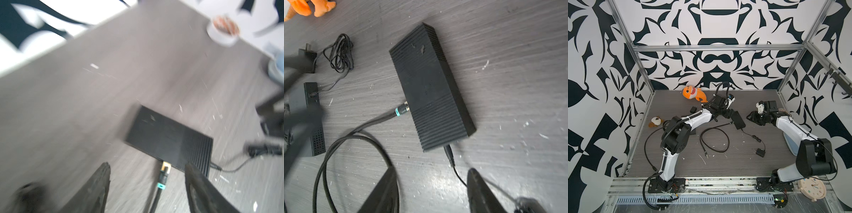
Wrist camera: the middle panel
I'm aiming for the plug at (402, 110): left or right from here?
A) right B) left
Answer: B) left
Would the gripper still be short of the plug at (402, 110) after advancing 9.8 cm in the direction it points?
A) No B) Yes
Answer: B) Yes
